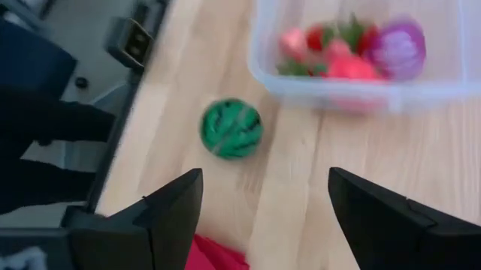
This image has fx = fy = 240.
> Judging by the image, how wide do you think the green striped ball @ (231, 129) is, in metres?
0.058 metres
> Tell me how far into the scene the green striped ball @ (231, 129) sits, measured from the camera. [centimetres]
21.3 centimetres
